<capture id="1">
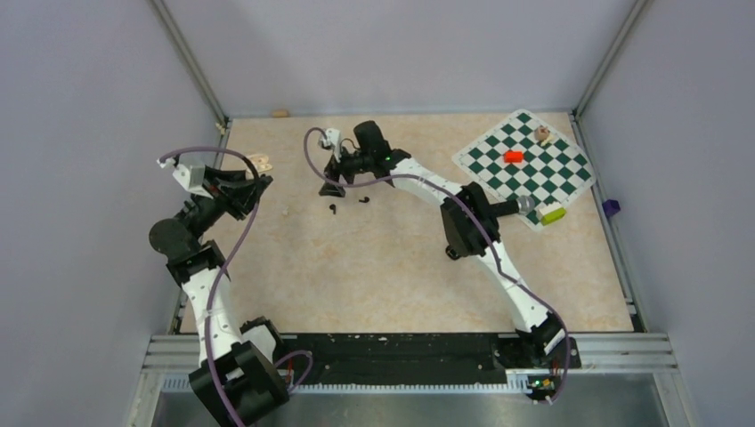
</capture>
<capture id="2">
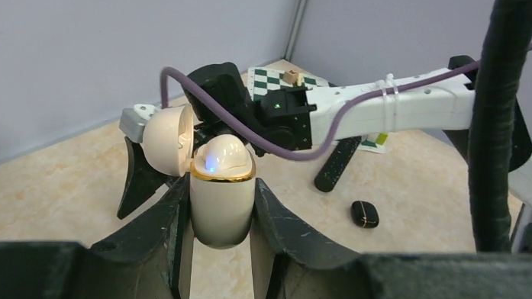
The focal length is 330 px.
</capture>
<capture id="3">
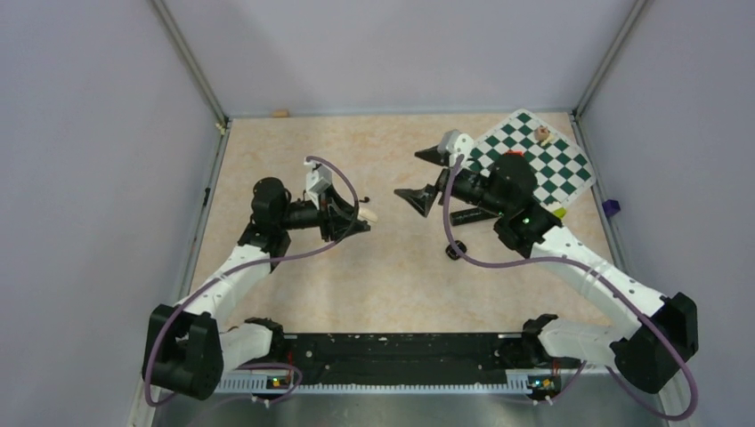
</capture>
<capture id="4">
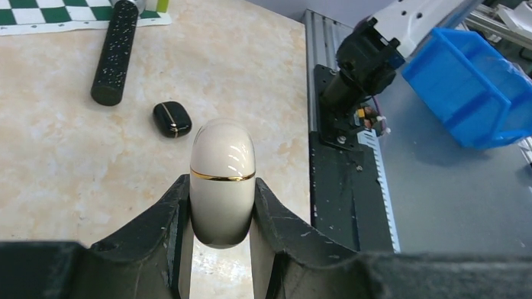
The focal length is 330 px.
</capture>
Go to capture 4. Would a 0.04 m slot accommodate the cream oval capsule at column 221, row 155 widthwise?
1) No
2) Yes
2
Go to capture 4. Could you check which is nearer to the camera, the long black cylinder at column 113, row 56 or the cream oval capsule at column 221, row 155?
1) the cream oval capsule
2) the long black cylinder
1
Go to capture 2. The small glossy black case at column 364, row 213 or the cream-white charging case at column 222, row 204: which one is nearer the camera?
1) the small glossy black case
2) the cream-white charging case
2
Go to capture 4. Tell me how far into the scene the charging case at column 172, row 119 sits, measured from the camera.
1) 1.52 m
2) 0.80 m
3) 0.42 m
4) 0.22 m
3
